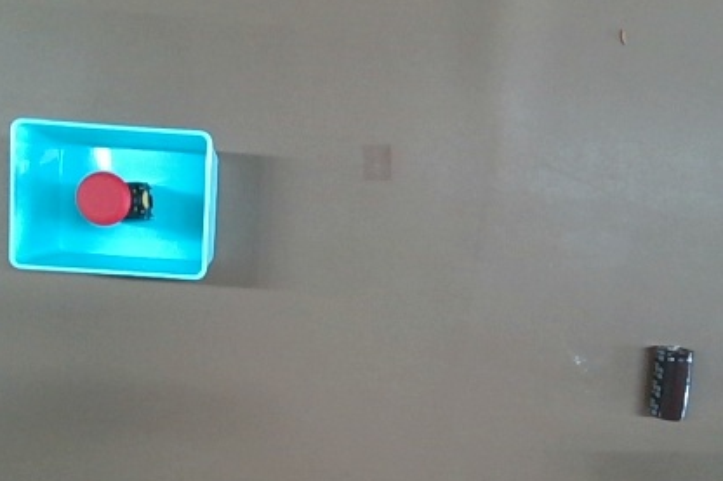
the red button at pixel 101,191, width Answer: ~3.8 centimetres.
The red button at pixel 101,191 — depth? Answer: ~47.9 centimetres.
